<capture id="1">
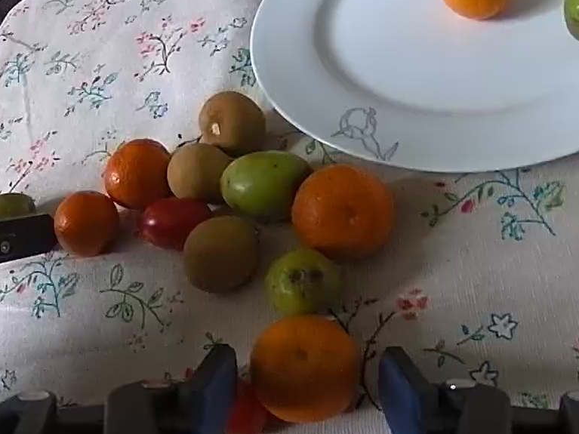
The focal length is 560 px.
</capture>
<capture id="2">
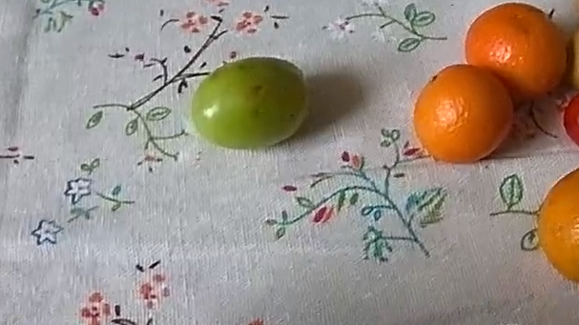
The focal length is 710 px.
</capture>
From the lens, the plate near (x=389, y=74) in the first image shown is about 9 in away.
